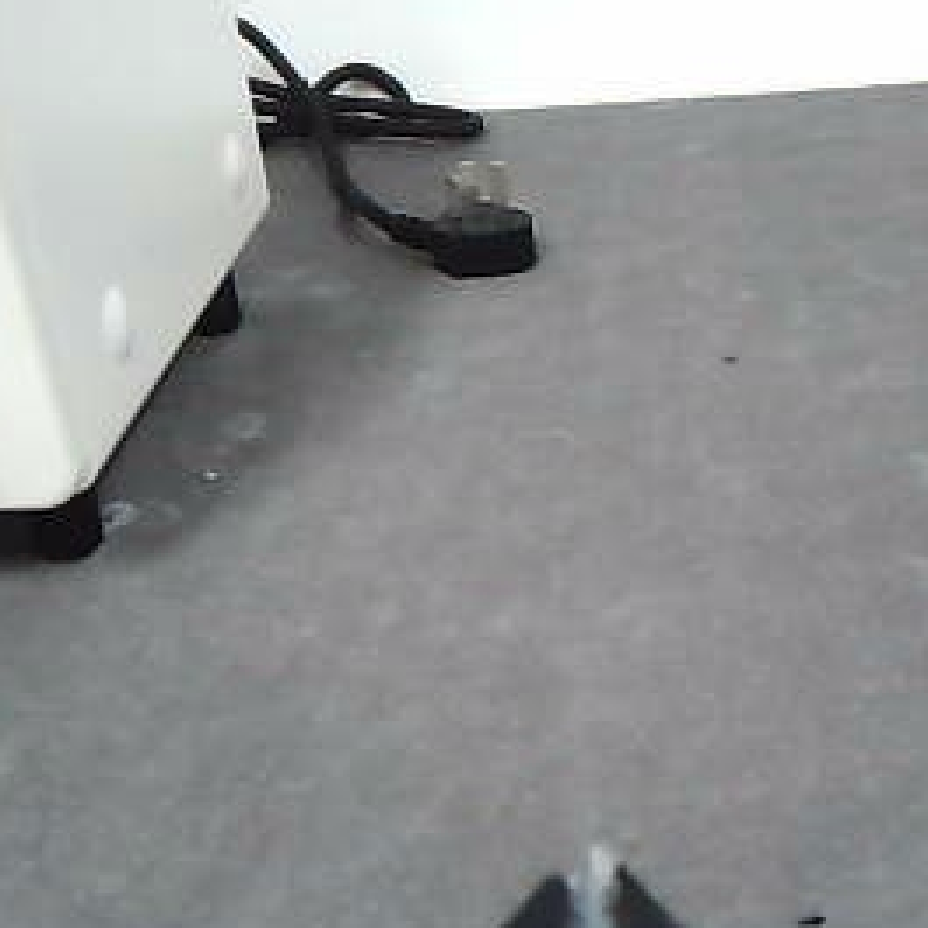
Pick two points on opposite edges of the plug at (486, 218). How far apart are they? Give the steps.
Physical size ≈ 3.3 cm
Edge pixels: (439, 218), (530, 218)
Size in the image = 530 - 439 = 91 px
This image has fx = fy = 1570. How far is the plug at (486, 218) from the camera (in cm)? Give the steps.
Distance = focal length · physical size / size in the image = 1570 · 3.3 / 91 = 56.9 cm
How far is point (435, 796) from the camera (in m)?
0.324
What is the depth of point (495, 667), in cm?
36.2
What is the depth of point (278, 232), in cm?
60.6
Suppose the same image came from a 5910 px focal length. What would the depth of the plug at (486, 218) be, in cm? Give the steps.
Distance = focal length · physical size / size in the image = 5910 · 3.3 / 91 = 214.3 cm
